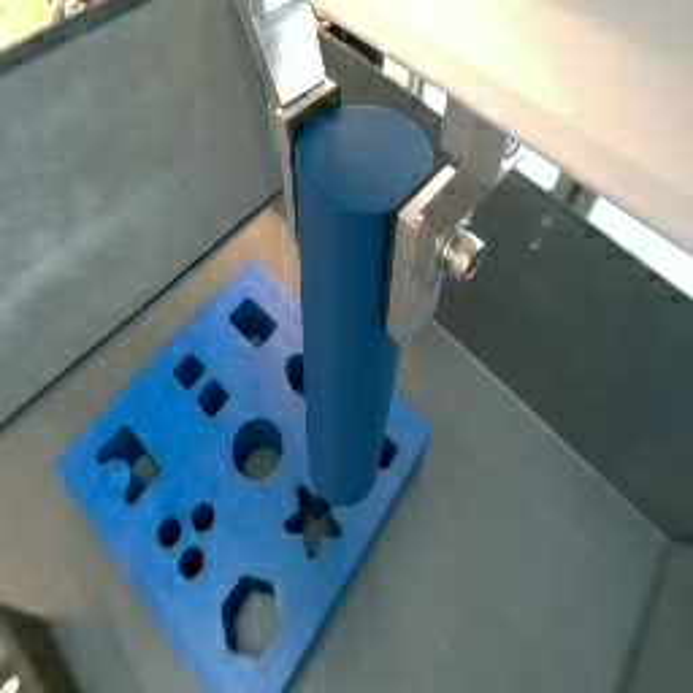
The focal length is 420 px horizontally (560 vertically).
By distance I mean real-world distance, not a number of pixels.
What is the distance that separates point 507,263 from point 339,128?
0.32 metres

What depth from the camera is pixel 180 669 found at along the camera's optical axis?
1.088 ft

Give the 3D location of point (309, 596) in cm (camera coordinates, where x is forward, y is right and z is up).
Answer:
(31.1, -2.1, -13.9)

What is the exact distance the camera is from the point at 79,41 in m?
0.43

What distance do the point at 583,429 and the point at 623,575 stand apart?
0.10m

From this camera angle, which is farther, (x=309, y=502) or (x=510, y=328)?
(x=510, y=328)

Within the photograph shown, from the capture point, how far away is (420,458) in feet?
1.35

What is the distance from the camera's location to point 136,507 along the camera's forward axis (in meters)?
0.33

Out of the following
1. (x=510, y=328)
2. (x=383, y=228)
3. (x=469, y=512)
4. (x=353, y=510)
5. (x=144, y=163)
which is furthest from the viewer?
(x=144, y=163)

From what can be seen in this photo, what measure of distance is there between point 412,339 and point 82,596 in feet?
1.18

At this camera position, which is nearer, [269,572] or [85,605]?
[269,572]

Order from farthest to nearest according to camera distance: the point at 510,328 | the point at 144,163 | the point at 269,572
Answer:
the point at 144,163, the point at 510,328, the point at 269,572

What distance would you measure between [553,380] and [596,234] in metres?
0.12

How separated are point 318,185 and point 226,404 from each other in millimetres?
285

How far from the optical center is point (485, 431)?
42.7cm

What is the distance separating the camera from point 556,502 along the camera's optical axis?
39.8cm

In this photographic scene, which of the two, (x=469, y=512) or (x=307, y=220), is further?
(x=469, y=512)

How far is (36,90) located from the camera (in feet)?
1.36

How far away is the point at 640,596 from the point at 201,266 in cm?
50.7

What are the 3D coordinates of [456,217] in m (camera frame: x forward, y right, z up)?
(0.109, 0.030, 0.025)

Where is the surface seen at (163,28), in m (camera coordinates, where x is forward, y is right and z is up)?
(0.476, -0.199, 0.272)

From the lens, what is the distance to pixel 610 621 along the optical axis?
35.7 cm

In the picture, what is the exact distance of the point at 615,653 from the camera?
34.6 cm
